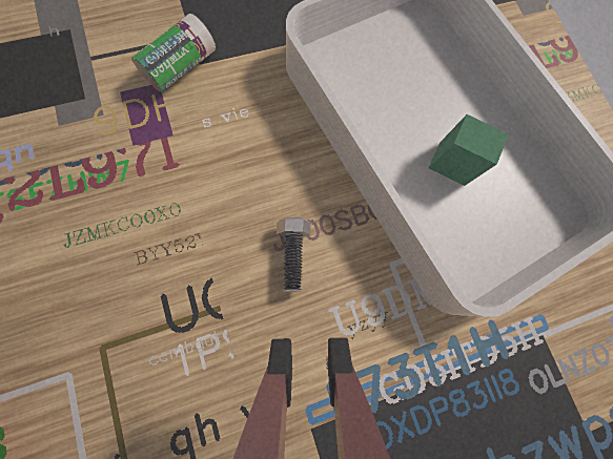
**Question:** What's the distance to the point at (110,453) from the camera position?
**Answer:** approximately 0.178 m

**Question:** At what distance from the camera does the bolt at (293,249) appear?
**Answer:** approximately 0.196 m

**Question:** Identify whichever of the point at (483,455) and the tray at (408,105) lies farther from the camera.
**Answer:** the tray at (408,105)

